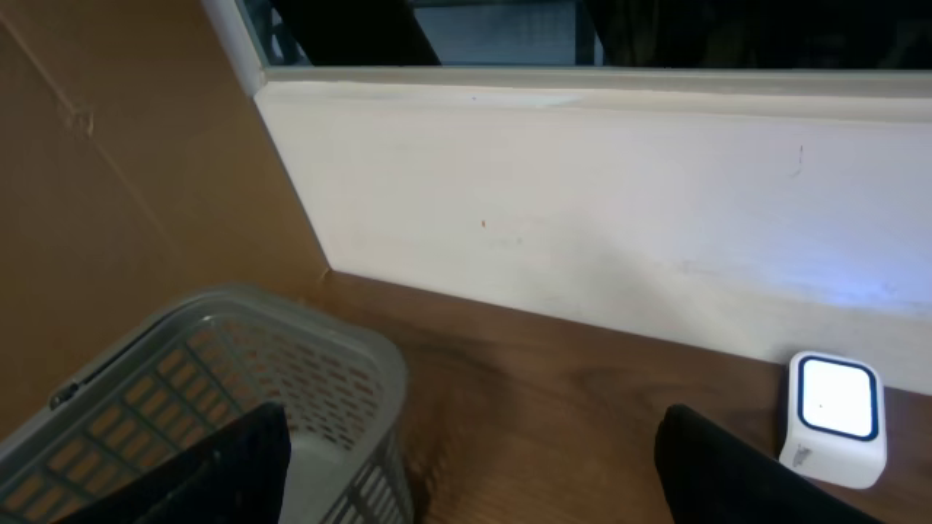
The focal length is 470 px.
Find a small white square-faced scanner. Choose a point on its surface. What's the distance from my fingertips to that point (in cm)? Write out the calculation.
Where the fingertips would meet: at (464, 429), depth ≈ 9.5 cm
Small white square-faced scanner: at (833, 451), depth ≈ 49.5 cm
Forward = object depth - fingertip depth = 49.5 - 9.5 = 40.0 cm
Right of the fingertips ≈ 38.7 cm
Down from the fingertips ≈ 16.7 cm
Straight-line distance = √(forward² + right² + down²) = √(40.0² + 38.7² + 16.7²) = 58.1 cm
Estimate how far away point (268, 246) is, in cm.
78.8
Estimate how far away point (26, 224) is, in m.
0.489
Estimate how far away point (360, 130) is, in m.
0.669
